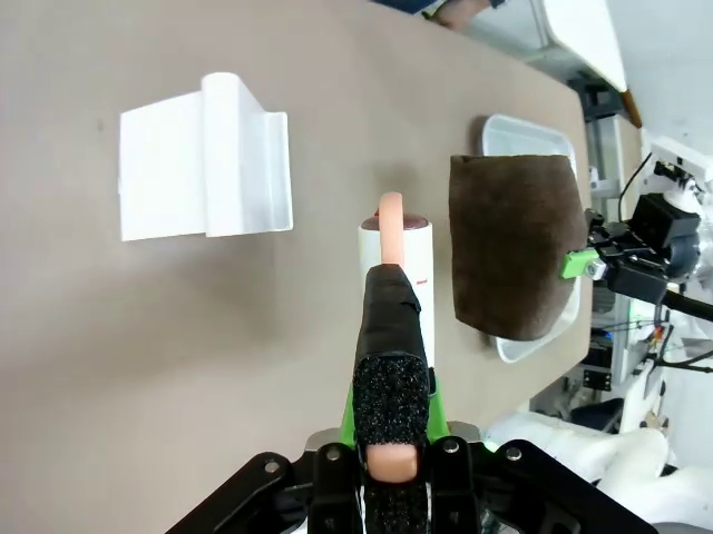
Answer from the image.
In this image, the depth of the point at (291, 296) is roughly 0.372 meters.
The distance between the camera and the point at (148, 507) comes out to 0.291 meters.
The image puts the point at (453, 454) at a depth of 0.099 meters.
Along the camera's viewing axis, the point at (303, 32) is 0.357 meters out.
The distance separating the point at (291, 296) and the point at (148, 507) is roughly 0.246 meters.
